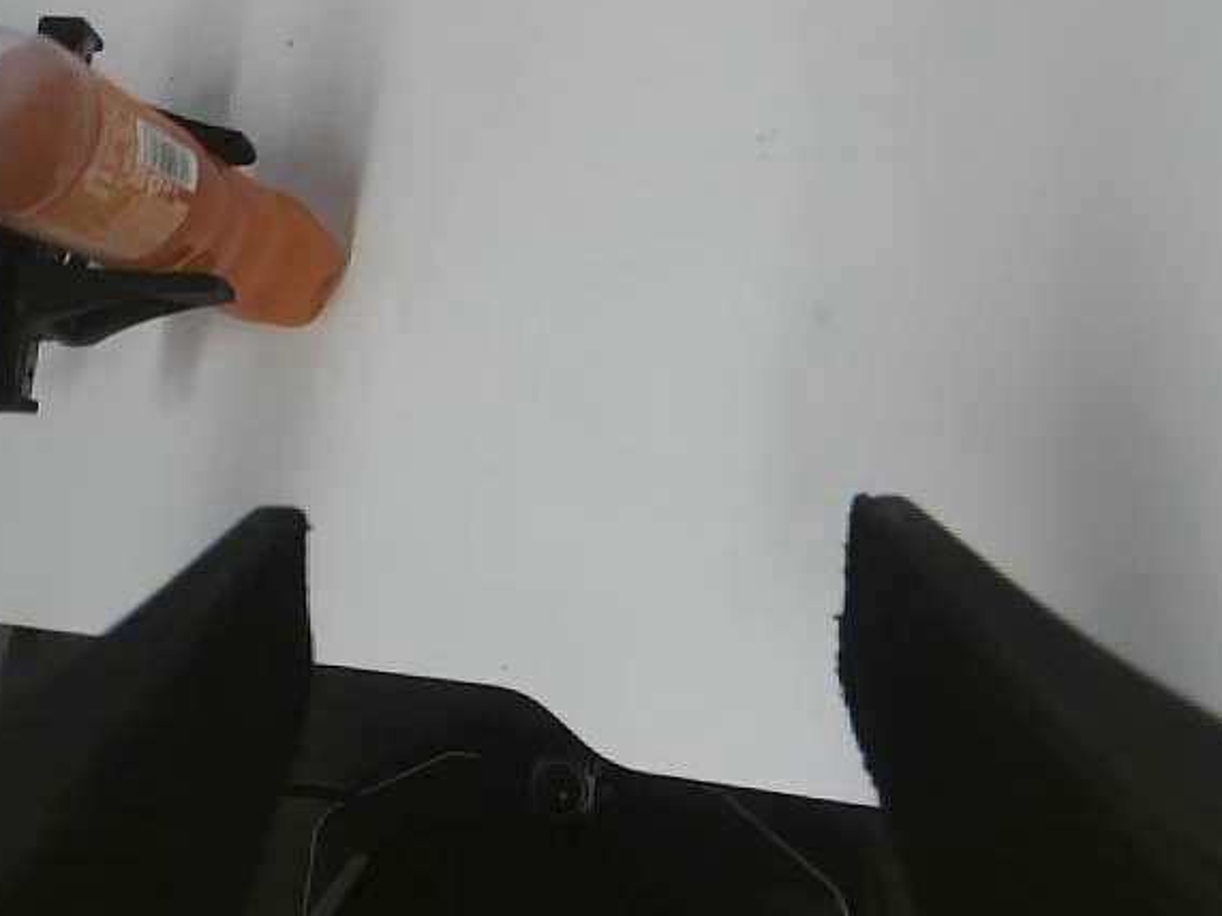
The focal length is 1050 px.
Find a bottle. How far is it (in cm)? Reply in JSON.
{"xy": [16, 133], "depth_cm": 32.1}
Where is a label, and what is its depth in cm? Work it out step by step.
Position in the image: (129, 200)
Edge pixels: (86, 251), (161, 119)
Span in the image = √((161 − 86)² + (251 − 119)²) = 152 px
Physical span ≈ 5.3 cm
Depth = focal length × physical span / span in the image = 1050 × 5.3 / 152 = 36.6 cm
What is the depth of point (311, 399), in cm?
48.1
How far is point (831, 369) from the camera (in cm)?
42.0
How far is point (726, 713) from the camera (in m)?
0.41
